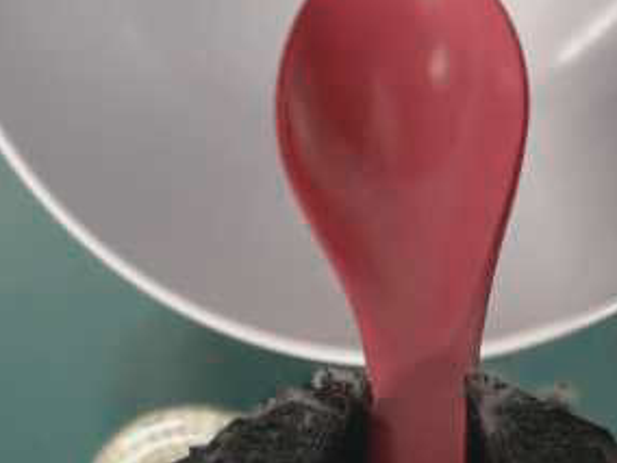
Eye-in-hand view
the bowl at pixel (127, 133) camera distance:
243mm
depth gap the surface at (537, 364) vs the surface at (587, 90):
39mm
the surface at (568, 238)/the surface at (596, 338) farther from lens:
the surface at (596, 338)
